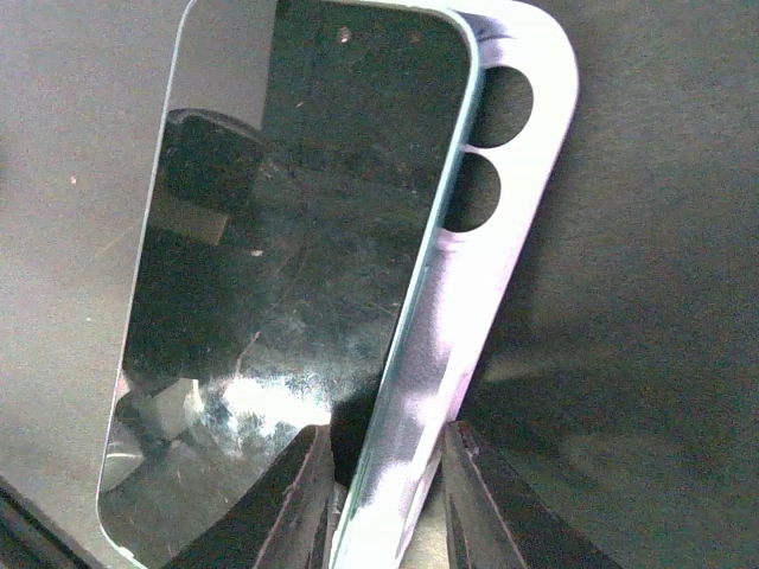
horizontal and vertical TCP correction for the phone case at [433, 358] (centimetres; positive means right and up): [1, 2]
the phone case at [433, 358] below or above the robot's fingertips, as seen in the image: above
